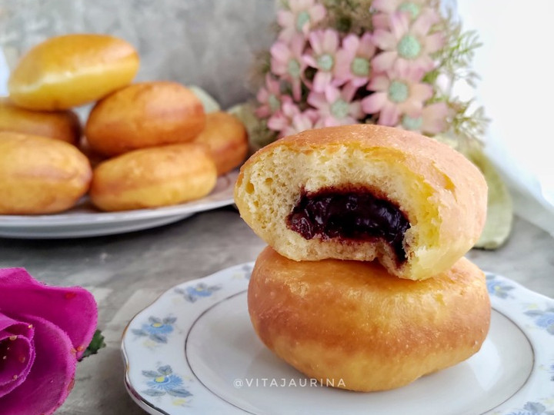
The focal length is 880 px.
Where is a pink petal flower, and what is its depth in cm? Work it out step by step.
Position in the image: (407, 40)
Opposite edges: (373, 59), (438, 19)
Size in the image = √((438 − 373)² + (59 − 19)²) = 76 px
Physical size ≈ 3.5 cm
Depth = focal length × physical size ÷ size in the image = 880 × 3.5 ÷ 76 = 40.5 cm
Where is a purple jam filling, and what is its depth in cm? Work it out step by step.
Position in the image: (348, 217)
Opposite edges: (293, 209), (408, 226)
Size in the image = √((408 − 293)² + (226 − 209)²) = 116 px
Physical size ≈ 3.9 cm
Depth = focal length × physical size ÷ size in the image = 880 × 3.9 ÷ 116 = 29.6 cm
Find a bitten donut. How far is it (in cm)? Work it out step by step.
Position in the image: (364, 198)
Opposite edges: (237, 184), (484, 210)
Size in the image = √((484 − 237)² + (210 − 184)²) = 248 px
Physical size ≈ 8.0 cm
Depth = focal length × physical size ÷ size in the image = 880 × 8.0 ÷ 248 = 28.4 cm
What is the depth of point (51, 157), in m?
0.39
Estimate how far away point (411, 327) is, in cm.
27.3
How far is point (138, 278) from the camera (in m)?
0.38
